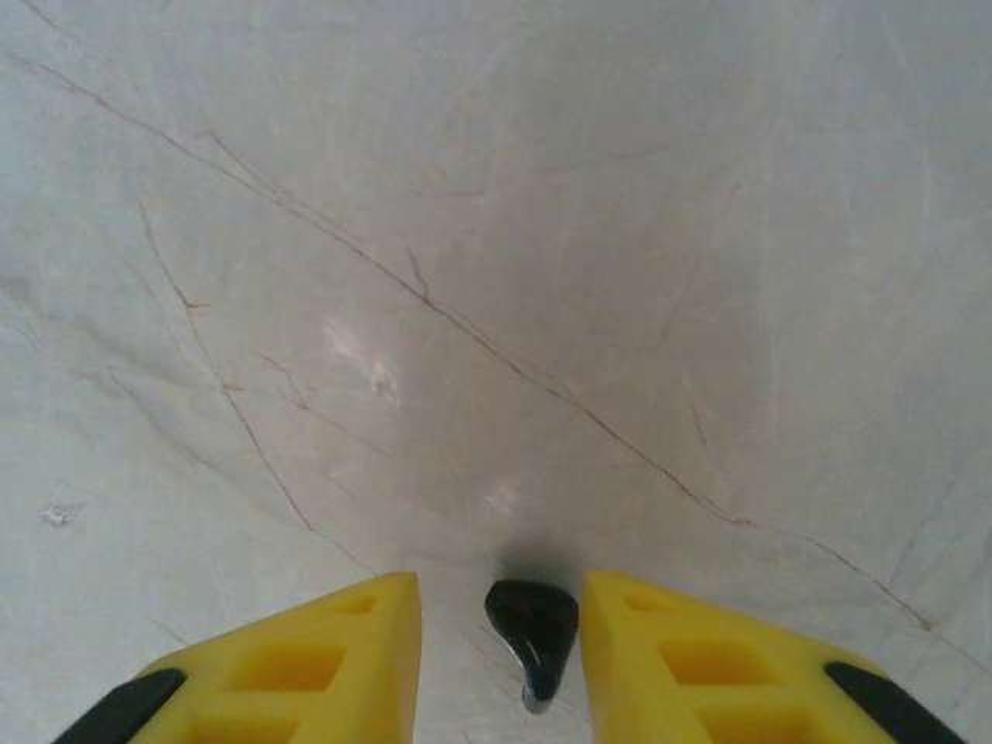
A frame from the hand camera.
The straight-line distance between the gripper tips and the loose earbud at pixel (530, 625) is 0.4 in.
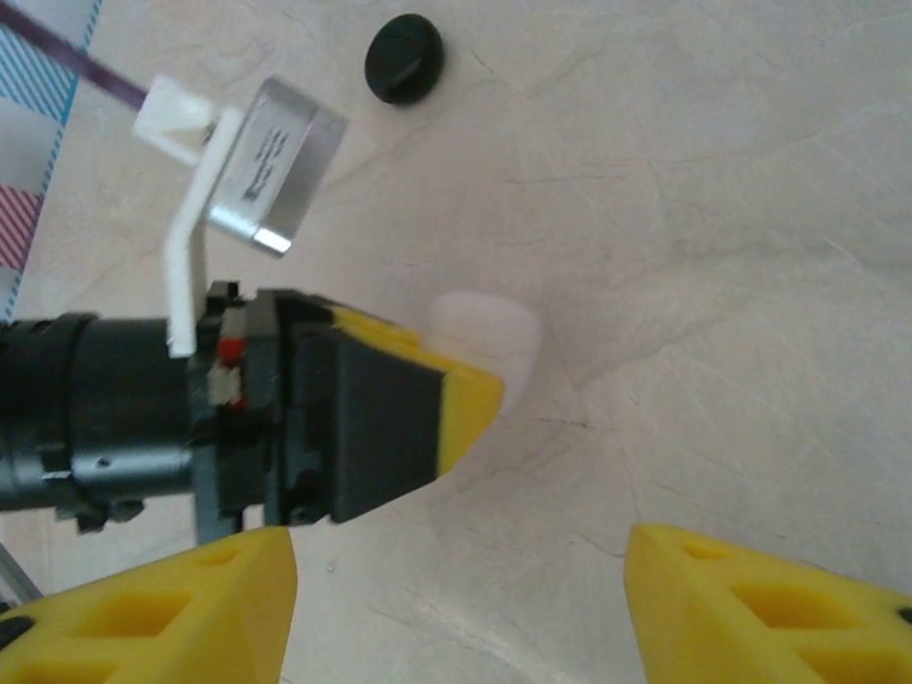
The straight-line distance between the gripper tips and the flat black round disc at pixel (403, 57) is 11.3 in.
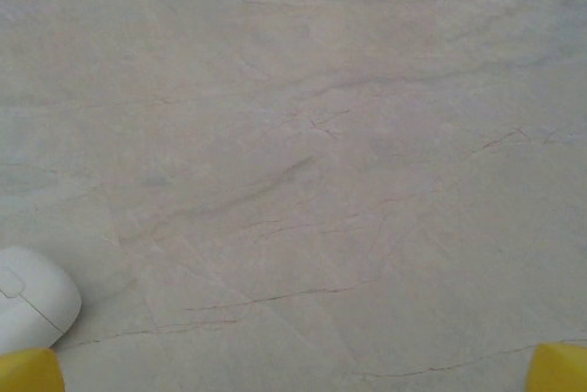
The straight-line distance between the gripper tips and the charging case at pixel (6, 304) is 4.8 in.
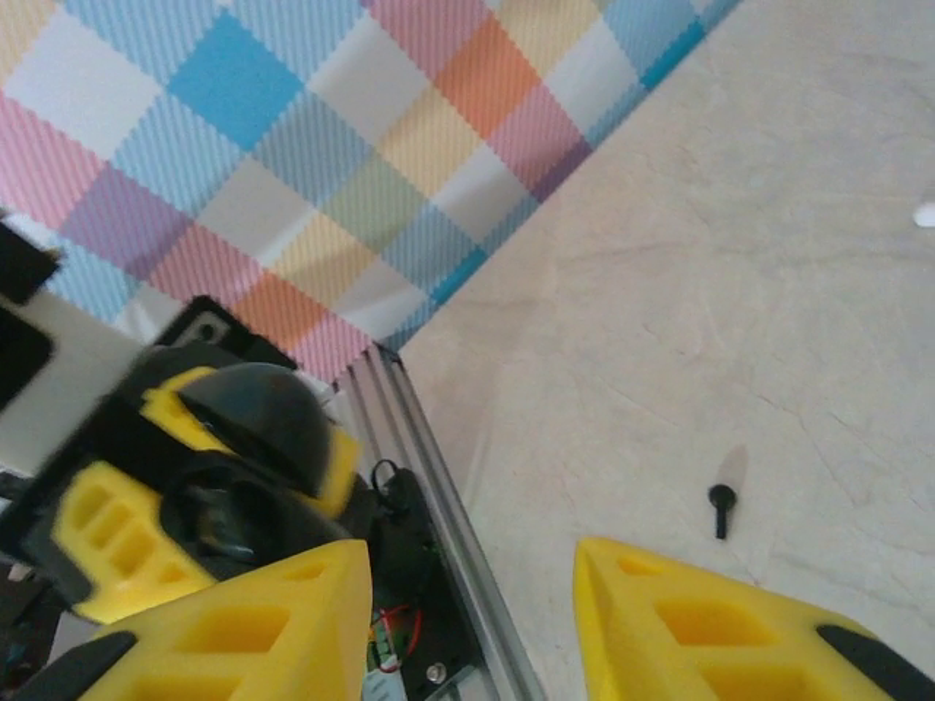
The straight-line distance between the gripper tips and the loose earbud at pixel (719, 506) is 11.8 in.
